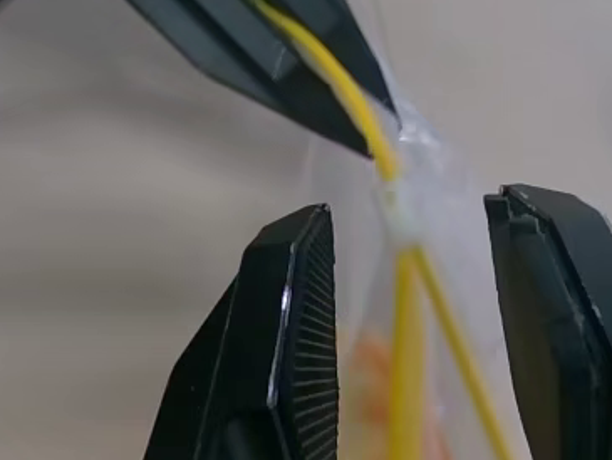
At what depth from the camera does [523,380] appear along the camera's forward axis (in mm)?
76

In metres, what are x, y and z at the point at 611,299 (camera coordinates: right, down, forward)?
(0.030, 0.007, 0.064)

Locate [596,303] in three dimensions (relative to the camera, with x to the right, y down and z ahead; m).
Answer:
(0.029, 0.007, 0.064)

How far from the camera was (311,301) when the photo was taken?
0.079 m

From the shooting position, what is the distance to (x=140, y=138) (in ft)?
0.749

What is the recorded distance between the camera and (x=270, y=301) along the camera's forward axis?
74mm

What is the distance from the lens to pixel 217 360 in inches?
2.74

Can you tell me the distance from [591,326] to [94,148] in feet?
0.607

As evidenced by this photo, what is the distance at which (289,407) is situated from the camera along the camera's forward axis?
0.066m

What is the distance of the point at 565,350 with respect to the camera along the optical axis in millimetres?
63

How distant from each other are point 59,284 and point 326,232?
0.130 meters

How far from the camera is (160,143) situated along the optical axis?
9.15 inches

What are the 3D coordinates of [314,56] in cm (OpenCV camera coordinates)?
(0.2, -3.7, 14.0)

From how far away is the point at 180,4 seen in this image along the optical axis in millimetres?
139

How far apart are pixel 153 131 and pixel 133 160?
14mm

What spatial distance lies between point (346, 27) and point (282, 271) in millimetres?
83
